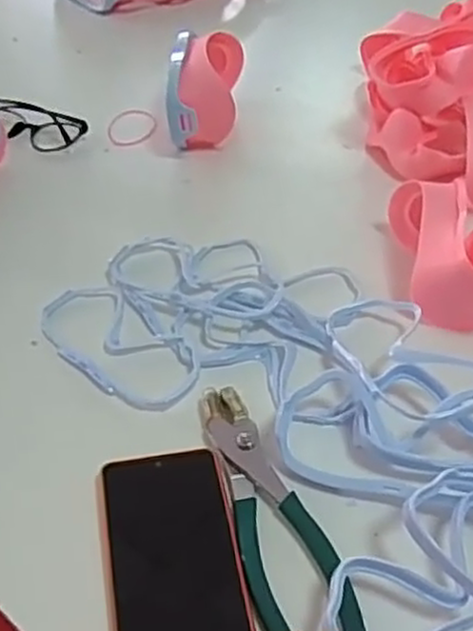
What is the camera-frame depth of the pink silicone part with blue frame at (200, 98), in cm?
72.3
